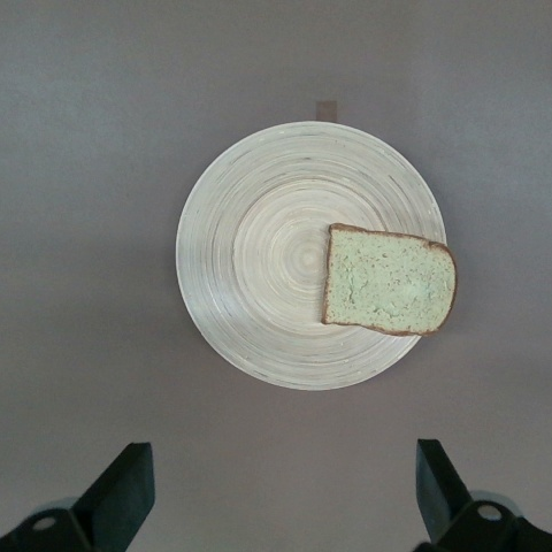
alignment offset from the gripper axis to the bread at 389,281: Right by 4 in, then up by 1 in.
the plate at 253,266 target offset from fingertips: Left by 2 in, then up by 2 in, then forward by 14 in.
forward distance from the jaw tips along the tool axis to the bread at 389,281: 13 in.
